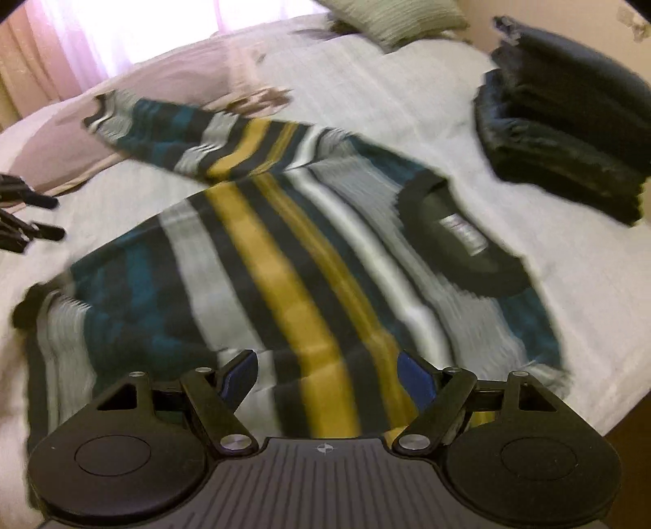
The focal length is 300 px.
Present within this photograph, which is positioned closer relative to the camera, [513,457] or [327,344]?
[513,457]

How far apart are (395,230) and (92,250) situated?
38.7cm

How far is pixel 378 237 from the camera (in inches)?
11.75

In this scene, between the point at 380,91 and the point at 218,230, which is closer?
the point at 218,230

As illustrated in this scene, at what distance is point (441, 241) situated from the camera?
29.7 cm

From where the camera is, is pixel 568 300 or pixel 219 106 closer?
pixel 568 300

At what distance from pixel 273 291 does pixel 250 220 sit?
9.5cm

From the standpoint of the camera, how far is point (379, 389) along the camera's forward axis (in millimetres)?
231

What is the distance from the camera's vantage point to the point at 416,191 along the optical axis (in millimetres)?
339

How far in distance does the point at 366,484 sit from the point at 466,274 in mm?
271

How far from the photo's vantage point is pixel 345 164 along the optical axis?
1.222ft

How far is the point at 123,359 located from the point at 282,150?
328 millimetres

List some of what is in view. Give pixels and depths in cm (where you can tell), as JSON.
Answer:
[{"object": "striped knit sweater", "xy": [284, 261], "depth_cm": 29.8}, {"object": "small white neck label", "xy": [464, 235], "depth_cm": 30.3}, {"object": "pale ribbed bedspread", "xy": [407, 106], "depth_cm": 44.0}, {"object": "greenish ribbed pillow", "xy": [389, 17]}]

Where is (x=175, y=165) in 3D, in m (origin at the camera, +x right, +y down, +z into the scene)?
(-0.217, -0.171, 0.389)

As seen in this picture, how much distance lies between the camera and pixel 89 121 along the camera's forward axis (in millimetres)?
401

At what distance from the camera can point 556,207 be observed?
1.088 ft

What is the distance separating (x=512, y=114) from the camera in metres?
0.34

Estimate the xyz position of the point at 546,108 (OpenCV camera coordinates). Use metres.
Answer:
(0.314, -0.244, 0.288)
